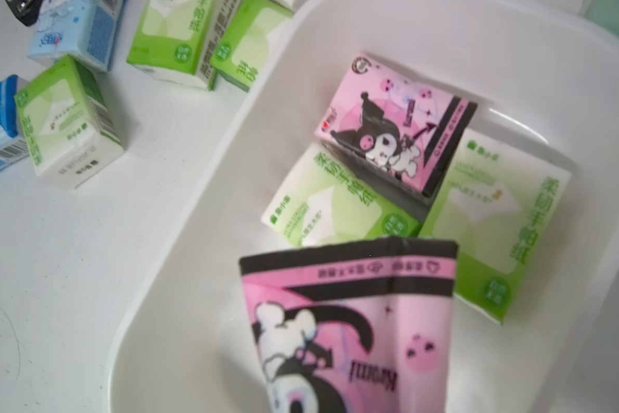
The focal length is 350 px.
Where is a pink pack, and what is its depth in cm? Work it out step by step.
Position in the image: (351, 307)
Edge pixels: (267, 388), (446, 388)
Span in pixels = 446 - 267 = 179 px
True span: about 3.3 cm
Distance = focal length * true span / span in pixels = 350 * 3.3 / 179 = 6.5 cm
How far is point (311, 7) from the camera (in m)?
0.17
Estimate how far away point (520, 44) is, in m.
0.16
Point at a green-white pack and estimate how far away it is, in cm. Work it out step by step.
Position in the image: (501, 189)
Edge pixels: (434, 201), (535, 247)
Span in pixels = sqrt((535 - 434)^2 + (247 - 201)^2) = 111 px
True span: about 4.9 cm
Distance = focal length * true span / span in pixels = 350 * 4.9 / 111 = 15.5 cm
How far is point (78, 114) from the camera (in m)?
0.24
